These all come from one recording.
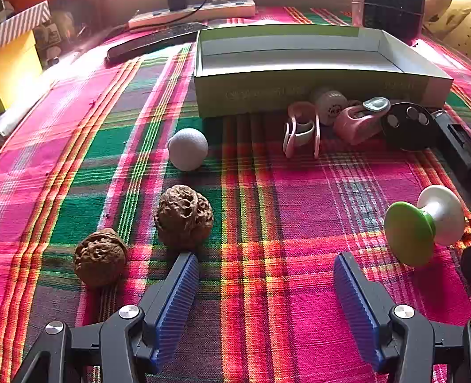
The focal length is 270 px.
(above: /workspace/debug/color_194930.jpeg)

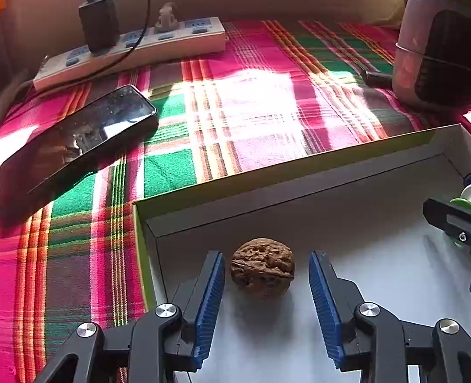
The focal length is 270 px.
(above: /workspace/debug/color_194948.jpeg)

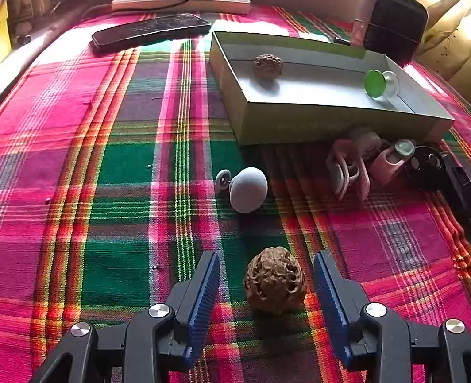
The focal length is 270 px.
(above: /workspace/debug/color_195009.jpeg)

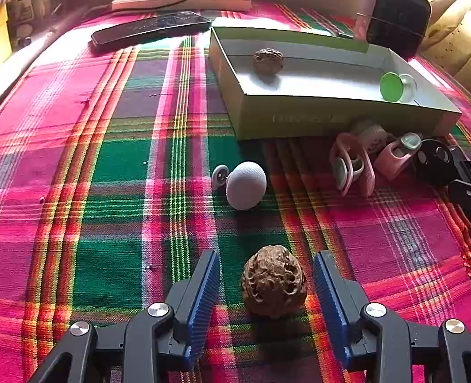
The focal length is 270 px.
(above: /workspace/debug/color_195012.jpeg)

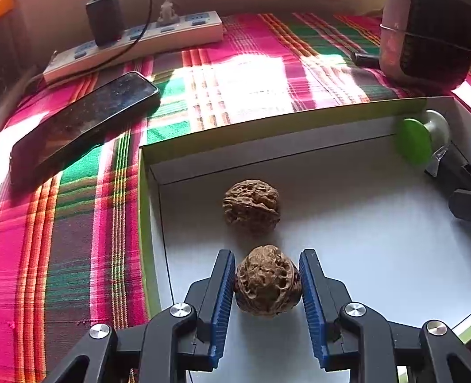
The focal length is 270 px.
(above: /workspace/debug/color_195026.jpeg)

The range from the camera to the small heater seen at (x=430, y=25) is 17 cm.
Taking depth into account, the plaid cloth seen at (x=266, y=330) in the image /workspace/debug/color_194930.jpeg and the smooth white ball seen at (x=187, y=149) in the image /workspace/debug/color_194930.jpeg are 11 cm apart.
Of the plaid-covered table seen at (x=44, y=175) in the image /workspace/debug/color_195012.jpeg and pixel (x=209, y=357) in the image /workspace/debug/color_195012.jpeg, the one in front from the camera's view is pixel (x=209, y=357) in the image /workspace/debug/color_195012.jpeg.
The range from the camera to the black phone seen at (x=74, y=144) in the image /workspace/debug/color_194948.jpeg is 19 cm.
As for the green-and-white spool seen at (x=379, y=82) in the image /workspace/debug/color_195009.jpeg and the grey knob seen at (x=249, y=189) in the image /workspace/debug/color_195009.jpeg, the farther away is the green-and-white spool.
